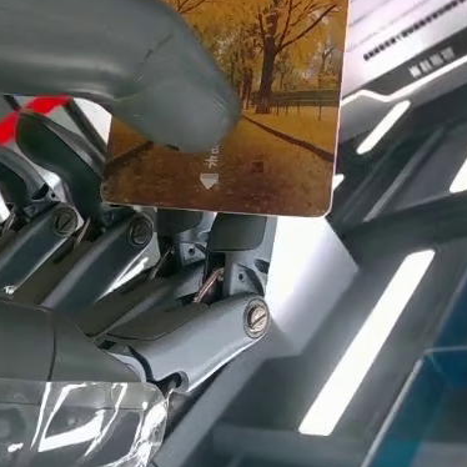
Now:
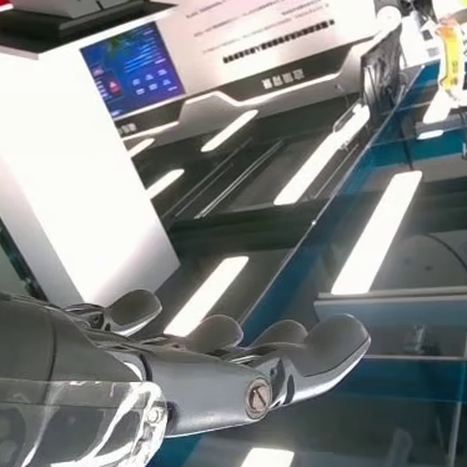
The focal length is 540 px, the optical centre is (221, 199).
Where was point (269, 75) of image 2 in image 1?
[415, 62]
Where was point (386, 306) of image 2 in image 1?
out of view
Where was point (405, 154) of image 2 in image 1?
out of view
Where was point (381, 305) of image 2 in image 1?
out of view
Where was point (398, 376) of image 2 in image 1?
out of view
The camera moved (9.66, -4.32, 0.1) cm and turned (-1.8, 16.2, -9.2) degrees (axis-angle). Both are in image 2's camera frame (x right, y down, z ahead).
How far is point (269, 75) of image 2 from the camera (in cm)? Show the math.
Match in image 1: (415, 62)
Lens distortion: small
With the camera's turn undone = (415, 62) rotated by (1.8, -16.2, 9.2) degrees = (275, 72)
Parallax in x = 275 - 269 = 6 px, too small to triangulate
Depth: about 652.9 cm
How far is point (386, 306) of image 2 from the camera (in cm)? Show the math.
Match in image 1: out of view, so can't triangulate
Depth: about 248.7 cm
